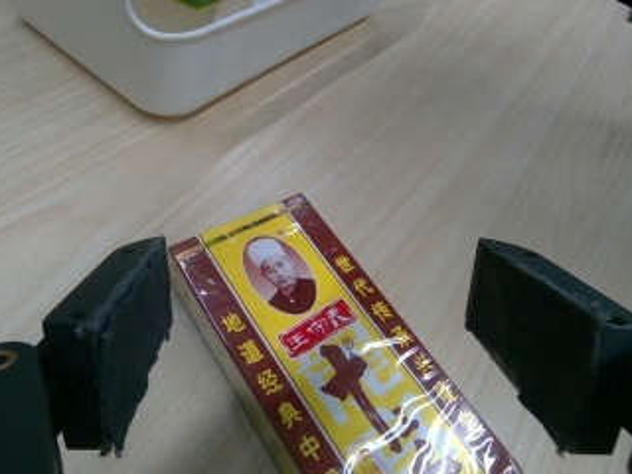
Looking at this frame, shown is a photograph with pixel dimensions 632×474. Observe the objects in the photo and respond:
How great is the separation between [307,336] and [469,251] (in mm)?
110

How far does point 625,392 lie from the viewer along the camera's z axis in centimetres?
7.1

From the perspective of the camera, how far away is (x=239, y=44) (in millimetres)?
201

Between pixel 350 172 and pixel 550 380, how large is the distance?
158 mm

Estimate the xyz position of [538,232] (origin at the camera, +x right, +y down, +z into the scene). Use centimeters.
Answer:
(11.7, -0.3, 23.5)

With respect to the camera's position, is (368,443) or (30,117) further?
(30,117)

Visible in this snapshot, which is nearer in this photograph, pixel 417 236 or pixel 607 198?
pixel 417 236

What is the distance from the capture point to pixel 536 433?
17.0cm

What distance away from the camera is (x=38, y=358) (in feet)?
0.20

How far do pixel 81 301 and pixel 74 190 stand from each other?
13.0 cm

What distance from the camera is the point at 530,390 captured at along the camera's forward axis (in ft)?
0.27

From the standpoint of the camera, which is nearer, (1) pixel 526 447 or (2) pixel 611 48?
(1) pixel 526 447

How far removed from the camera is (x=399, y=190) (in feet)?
0.74

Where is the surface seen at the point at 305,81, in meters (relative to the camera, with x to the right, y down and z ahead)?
(-0.007, -0.093, 0.257)

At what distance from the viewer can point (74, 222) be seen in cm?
16.7

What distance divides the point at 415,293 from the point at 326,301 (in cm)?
5.8

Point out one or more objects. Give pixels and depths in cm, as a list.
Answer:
- flat yellow-and-red box (328,356): 13.9 cm

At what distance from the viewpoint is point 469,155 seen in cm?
25.7
